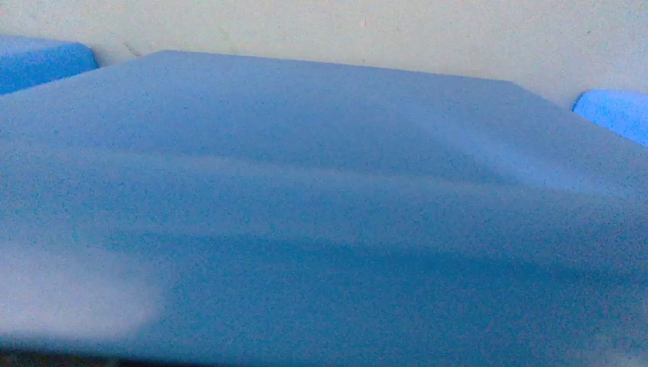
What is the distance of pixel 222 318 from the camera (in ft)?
0.073

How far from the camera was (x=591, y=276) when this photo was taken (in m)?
0.022

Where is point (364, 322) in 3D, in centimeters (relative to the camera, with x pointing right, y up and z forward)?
(0.3, -0.9, 2.2)

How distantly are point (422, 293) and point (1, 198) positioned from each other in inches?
1.12

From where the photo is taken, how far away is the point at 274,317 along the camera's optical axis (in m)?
0.022

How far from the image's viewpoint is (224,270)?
2.2 cm

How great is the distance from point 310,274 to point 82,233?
0.050ft

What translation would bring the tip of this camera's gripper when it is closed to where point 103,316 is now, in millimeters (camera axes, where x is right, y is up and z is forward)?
(-21, 4, -118)

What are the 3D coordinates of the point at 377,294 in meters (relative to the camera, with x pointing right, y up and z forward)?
(0.003, -0.007, 0.022)

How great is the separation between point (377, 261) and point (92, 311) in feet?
0.096

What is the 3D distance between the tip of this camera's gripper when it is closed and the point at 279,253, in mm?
128

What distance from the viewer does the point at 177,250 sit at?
0.85 inches

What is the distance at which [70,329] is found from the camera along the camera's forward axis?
31 millimetres

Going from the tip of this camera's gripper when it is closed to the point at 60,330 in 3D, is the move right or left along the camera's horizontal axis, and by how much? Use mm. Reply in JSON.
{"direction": "left", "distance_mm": 25}

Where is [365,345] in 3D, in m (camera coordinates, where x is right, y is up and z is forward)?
(0.003, -0.011, 0.023)

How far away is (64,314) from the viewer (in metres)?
0.032

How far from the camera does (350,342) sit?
0.88 inches

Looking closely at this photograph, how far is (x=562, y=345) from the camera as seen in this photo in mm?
31
